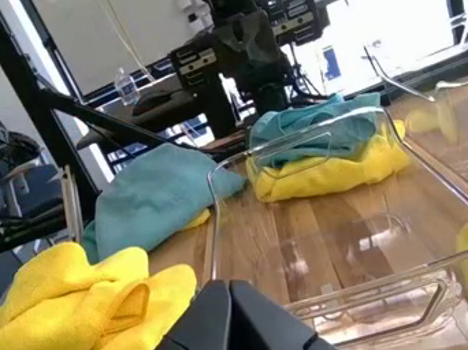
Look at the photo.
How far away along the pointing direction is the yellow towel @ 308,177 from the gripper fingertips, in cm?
approximately 40.6 centimetres

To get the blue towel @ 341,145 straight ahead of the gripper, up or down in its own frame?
down

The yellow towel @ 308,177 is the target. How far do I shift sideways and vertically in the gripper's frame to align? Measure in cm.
right: 12.6 centimetres / down: 7.5 centimetres

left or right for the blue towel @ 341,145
right

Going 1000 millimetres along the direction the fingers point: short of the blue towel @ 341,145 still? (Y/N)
N

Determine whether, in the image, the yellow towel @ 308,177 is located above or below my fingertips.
above

